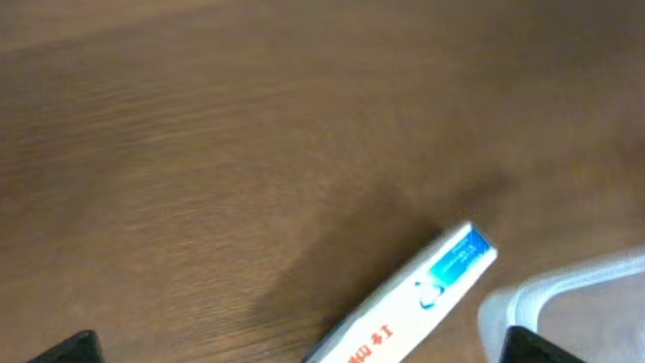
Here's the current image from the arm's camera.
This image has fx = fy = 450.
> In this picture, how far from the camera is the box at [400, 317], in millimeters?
About 237 mm.
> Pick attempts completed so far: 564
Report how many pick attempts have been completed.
564 pick attempts
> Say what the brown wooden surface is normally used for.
It is normally used for resting or placing things on.
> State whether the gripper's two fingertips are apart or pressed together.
Apart
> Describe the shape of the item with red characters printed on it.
Long and rectangular
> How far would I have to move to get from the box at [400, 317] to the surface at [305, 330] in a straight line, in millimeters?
Approximately 74 mm.
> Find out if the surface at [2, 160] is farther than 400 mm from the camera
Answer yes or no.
No.
